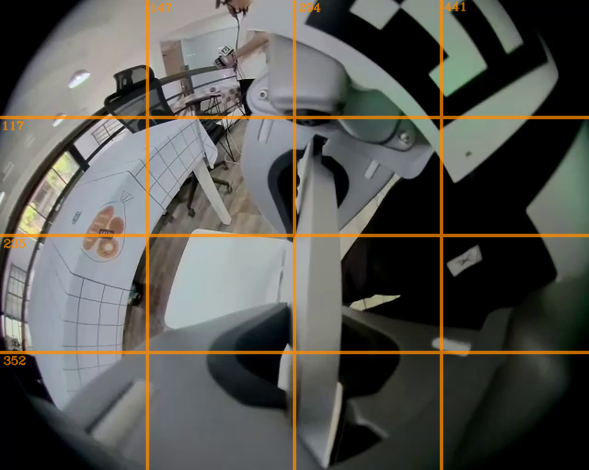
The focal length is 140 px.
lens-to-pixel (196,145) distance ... 44.9 centimeters.
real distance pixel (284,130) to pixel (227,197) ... 122.1 centimeters.
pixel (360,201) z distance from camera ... 9.1 centimeters.
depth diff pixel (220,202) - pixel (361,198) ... 72.4 centimeters.
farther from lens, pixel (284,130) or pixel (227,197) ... Pixel (227,197).
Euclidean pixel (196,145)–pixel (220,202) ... 40.8 centimeters.
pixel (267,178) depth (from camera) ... 8.7 centimeters.
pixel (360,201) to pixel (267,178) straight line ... 6.6 centimeters.
